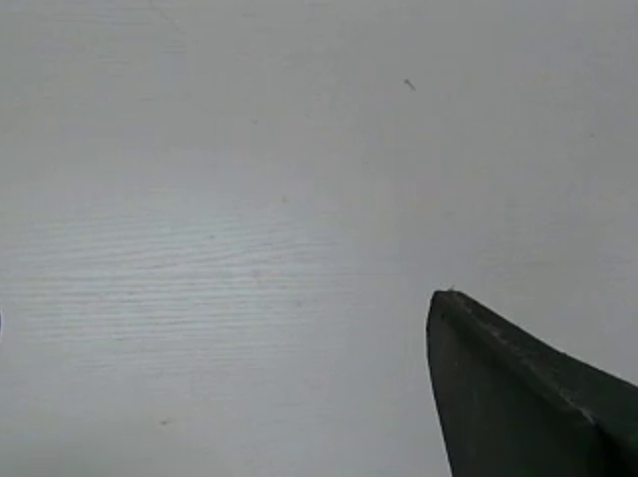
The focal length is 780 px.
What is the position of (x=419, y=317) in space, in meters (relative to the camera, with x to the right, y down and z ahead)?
(0.066, 0.053, 0.538)

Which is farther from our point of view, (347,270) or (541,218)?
(541,218)

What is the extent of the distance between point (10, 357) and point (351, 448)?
0.22 m

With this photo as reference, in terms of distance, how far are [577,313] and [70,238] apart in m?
0.36

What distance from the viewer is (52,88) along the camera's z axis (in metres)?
0.51

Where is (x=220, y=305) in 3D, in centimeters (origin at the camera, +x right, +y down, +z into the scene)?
(-6.4, 4.3, 50.2)

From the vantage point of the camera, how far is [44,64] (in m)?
0.52

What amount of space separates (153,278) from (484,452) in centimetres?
39.9

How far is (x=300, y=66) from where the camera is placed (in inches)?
22.53

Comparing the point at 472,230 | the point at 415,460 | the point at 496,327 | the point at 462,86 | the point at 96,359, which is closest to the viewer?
the point at 496,327

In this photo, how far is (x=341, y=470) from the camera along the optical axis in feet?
1.62

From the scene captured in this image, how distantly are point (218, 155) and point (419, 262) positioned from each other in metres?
0.16

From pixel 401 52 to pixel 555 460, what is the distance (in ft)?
1.76

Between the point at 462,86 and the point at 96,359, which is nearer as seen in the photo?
the point at 96,359

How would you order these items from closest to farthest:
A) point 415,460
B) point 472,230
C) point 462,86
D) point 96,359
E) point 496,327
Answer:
point 496,327
point 96,359
point 415,460
point 472,230
point 462,86

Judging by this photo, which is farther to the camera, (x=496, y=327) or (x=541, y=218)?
(x=541, y=218)

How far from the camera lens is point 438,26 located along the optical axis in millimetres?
618

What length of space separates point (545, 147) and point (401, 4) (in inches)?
6.16

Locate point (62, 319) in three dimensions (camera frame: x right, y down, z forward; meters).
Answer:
(-0.159, 0.050, 0.470)

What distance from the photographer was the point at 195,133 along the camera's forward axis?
0.53 meters

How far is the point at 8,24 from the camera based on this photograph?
20.38 inches

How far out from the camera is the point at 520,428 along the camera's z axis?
10.3 cm

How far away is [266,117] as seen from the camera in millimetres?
552
